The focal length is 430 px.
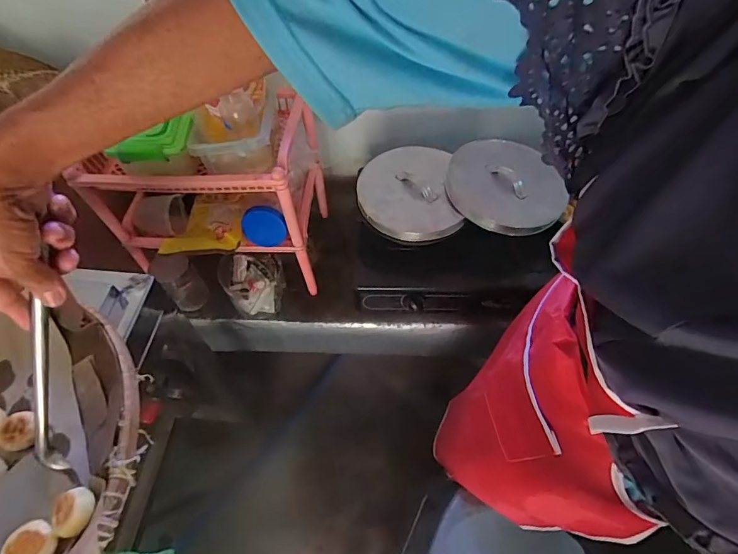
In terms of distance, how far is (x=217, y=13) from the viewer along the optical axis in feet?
0.805

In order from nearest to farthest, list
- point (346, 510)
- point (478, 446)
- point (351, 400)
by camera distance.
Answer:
1. point (478, 446)
2. point (346, 510)
3. point (351, 400)

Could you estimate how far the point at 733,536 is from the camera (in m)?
0.238

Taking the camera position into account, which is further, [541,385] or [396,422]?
[396,422]

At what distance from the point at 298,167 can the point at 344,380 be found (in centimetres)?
65.5

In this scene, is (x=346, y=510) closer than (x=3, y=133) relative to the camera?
No

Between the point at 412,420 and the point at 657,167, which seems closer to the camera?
the point at 657,167

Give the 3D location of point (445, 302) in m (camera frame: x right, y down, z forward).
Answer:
(0.164, 0.055, 0.913)

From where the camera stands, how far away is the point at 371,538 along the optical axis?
3.679 feet

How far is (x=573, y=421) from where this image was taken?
1.351ft

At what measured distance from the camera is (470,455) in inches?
26.39

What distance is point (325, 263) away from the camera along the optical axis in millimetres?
1052

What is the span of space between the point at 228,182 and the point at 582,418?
617 millimetres

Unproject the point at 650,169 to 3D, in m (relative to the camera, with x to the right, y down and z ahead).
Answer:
(0.148, -0.056, 0.223)

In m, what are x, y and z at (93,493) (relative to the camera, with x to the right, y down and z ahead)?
(-0.264, 0.207, 0.409)

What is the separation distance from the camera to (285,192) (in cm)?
73.8

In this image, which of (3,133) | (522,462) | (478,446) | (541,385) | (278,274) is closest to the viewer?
(3,133)

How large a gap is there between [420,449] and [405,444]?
1.78 inches

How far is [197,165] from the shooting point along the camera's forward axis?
79.1cm

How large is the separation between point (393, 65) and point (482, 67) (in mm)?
57

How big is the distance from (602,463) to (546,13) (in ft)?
1.224

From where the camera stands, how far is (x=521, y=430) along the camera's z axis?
1.689 feet

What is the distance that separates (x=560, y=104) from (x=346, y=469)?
1161 mm
